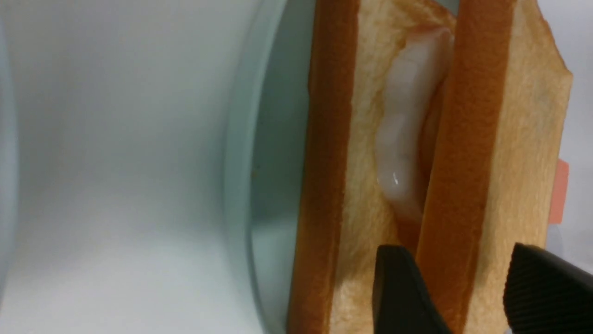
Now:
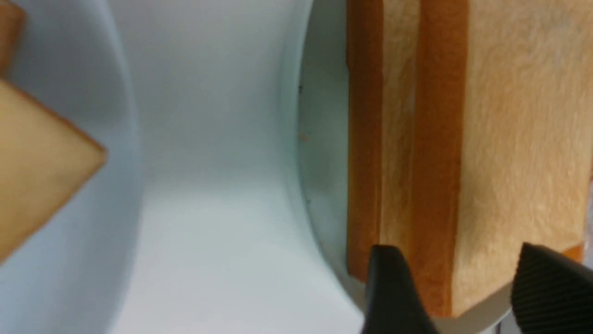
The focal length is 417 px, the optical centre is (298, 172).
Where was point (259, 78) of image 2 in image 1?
[207, 89]
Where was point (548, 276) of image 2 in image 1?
on the gripper
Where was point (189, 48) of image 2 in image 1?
[116, 39]
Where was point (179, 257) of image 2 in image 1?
[72, 321]
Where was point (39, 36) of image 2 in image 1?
out of view
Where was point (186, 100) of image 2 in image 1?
[105, 108]
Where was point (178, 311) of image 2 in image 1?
out of view
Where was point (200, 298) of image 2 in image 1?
out of view
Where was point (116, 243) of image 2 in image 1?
out of view
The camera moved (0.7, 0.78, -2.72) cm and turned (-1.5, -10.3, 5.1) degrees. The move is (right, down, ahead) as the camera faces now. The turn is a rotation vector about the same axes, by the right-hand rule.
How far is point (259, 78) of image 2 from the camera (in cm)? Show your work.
Same point in image 1: (207, 89)
Lens distortion: small
Without the rotation = (207, 89) rotated by (1.5, 10.3, -5.1) degrees = (276, 85)
Disparity in x = 276 − 259 = 17 px
Pixels from centre = 276 − 298 = -22 px
Depth = (focal length × move right − pixels from centre × move ahead) ÷ disparity = (417 × 0.7 − (-22) × (-2.72)) ÷ 17 = (291.9 − 59.84) ÷ 17 = 232.06 ÷ 17 = 13.7 cm
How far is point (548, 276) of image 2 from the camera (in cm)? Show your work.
Same point in image 1: it moves with the camera, so can't triangulate
Depth by eye ≈ 10.3 cm
